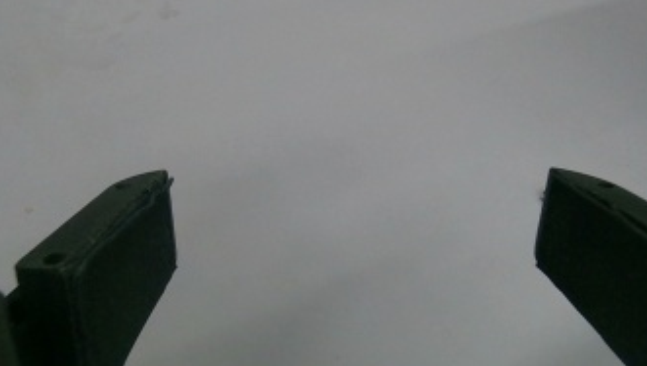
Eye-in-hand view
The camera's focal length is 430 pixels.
What distance separates pixel <223, 218> from the camera? approximately 16.7 centimeters
What distance separates pixel <620, 282> from the camera? approximately 7.8 centimeters
What distance separates pixel <585, 165> from the camera? approximately 19.0 centimeters
What distance separates pixel <284, 20> from the camera? approximately 25.1 centimeters
What distance separates pixel <583, 28> from the camera? approximately 25.7 centimeters
What distance separates pixel <636, 2> from the camera? approximately 27.8 centimeters
